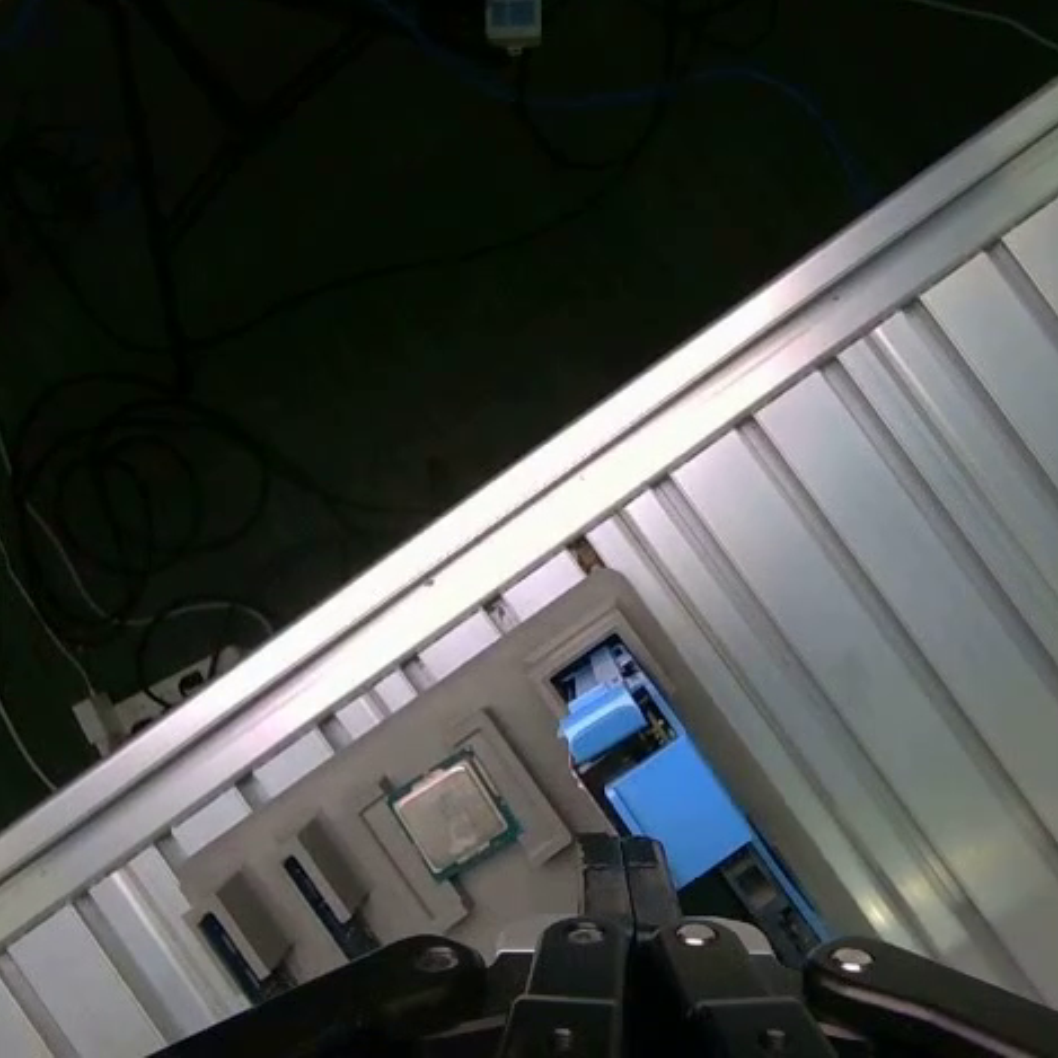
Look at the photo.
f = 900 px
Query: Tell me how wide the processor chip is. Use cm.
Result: 3.5
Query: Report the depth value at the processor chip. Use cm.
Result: 32.3
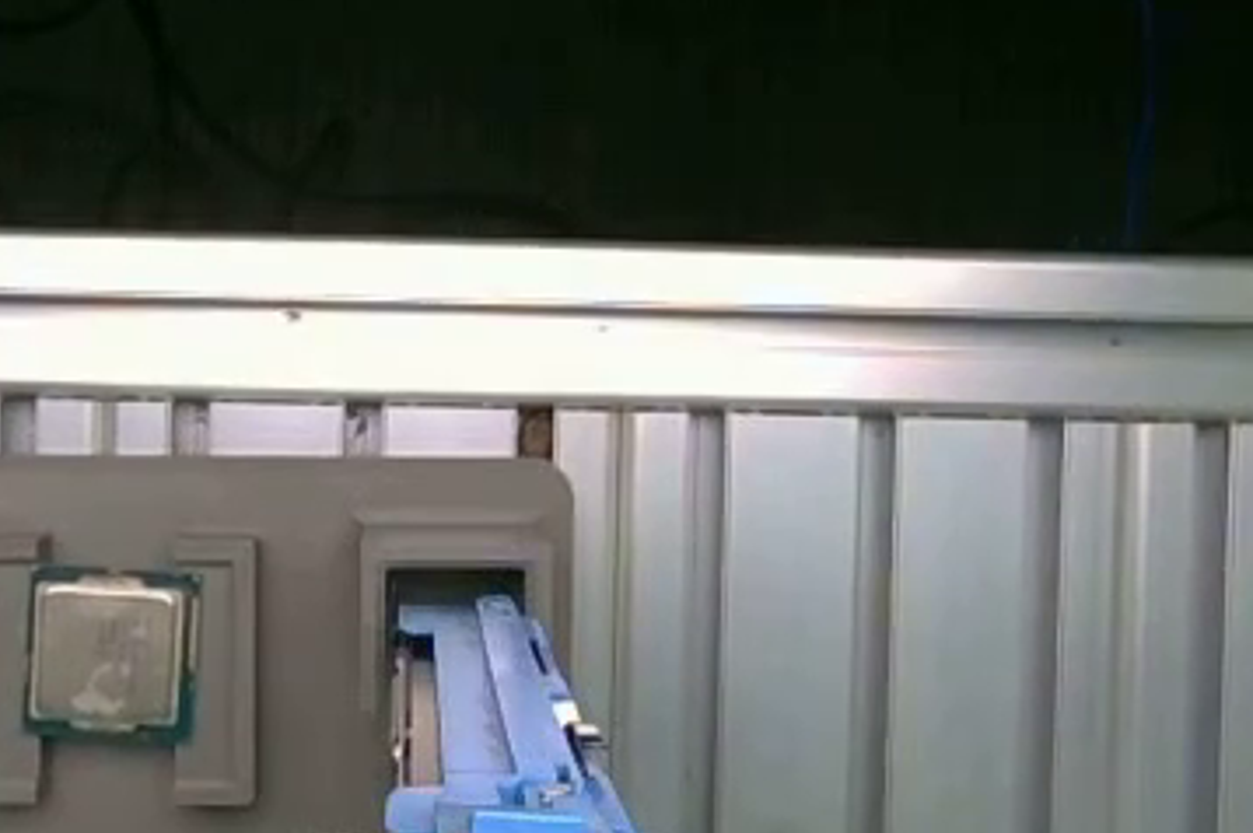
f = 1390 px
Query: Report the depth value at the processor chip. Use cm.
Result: 30.0
